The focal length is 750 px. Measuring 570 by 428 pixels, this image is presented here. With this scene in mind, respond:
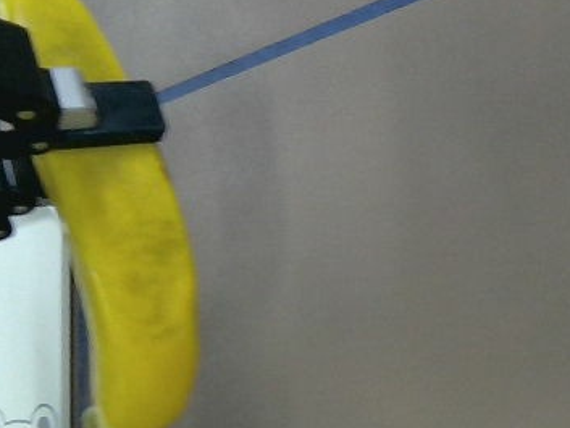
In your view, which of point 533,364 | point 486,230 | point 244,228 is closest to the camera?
point 533,364

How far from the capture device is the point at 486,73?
38.0 cm

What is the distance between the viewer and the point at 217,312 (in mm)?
471

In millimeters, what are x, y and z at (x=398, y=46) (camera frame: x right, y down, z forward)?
(63, -92, 417)

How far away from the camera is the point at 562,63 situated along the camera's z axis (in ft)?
1.168

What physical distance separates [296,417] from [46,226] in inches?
10.99

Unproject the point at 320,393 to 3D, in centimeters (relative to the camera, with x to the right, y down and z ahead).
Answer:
(2.0, 10.1, 41.3)

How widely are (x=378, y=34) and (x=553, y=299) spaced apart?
7.08 inches

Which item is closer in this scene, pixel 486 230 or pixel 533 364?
pixel 533 364

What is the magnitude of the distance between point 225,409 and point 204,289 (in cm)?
7.7

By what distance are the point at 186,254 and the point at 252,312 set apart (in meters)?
0.113

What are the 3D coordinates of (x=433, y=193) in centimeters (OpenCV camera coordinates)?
(7.8, -1.1, 38.8)

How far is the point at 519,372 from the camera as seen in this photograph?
0.344m

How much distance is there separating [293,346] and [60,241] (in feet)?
0.775

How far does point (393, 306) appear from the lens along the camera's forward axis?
0.393 metres

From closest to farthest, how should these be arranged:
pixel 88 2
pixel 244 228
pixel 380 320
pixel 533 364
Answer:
pixel 533 364
pixel 380 320
pixel 244 228
pixel 88 2

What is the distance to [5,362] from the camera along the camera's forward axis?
603 mm

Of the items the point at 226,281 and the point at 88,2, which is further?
the point at 88,2

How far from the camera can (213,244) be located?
1.582ft

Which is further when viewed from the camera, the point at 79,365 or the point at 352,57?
the point at 79,365

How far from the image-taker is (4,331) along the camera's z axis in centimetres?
61.1

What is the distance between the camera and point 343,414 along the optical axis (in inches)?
15.81

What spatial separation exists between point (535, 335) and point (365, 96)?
0.165 meters
